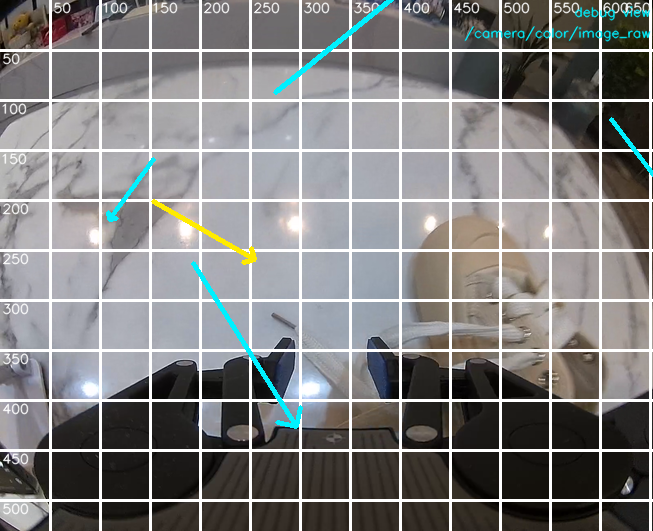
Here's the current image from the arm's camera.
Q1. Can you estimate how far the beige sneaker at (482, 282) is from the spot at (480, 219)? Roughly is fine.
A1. 58 millimeters

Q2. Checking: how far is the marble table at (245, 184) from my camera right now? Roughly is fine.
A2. 257 millimeters

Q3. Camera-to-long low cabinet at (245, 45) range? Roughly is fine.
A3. 1039 millimeters

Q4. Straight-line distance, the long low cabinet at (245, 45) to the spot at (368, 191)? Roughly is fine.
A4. 1274 millimeters

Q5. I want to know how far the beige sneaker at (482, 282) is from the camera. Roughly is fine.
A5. 172 millimeters

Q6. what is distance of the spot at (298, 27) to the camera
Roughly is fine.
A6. 1005 millimeters

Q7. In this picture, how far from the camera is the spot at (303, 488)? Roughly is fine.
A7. 41 millimeters

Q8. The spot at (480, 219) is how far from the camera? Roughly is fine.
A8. 205 millimeters

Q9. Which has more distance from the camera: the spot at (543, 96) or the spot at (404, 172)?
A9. The spot at (543, 96)

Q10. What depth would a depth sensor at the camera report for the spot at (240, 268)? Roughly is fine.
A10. 220 millimeters

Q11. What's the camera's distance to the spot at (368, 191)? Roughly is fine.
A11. 277 millimeters

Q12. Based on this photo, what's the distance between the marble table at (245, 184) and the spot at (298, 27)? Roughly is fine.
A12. 1237 millimeters

